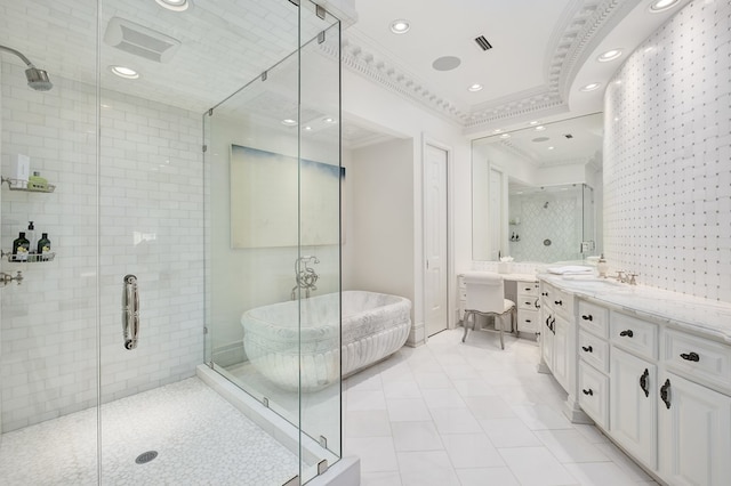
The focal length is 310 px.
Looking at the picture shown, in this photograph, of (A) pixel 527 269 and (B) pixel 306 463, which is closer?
(B) pixel 306 463

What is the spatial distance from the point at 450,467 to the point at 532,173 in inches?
148

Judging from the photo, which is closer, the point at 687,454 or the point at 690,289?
the point at 687,454

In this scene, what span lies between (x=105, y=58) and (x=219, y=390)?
2.50 m

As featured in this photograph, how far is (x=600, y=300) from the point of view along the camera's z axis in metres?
1.84

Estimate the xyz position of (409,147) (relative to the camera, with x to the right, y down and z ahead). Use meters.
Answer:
(0.52, -1.13, 3.74)

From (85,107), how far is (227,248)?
1.37 metres

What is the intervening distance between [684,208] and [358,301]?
116 inches

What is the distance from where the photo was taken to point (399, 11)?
244cm

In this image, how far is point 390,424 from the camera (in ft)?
7.18

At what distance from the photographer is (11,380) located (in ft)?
6.30

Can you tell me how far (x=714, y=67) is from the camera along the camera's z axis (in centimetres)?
174

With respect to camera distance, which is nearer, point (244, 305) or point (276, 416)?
point (276, 416)

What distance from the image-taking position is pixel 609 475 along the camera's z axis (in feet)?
5.49

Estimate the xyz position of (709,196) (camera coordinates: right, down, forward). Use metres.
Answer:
(1.91, -0.26, 1.74)

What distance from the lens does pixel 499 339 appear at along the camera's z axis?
3.93 metres

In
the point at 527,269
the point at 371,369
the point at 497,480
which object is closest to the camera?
the point at 497,480

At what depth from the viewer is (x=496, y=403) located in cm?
246

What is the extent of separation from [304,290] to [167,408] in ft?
4.43

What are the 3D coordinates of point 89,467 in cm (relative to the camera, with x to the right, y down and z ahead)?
(-153, 124, 174)

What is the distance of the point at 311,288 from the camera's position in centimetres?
221

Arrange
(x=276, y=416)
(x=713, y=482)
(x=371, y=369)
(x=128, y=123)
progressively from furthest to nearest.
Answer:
(x=371, y=369)
(x=128, y=123)
(x=276, y=416)
(x=713, y=482)

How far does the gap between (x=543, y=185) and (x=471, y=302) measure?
73.3 inches
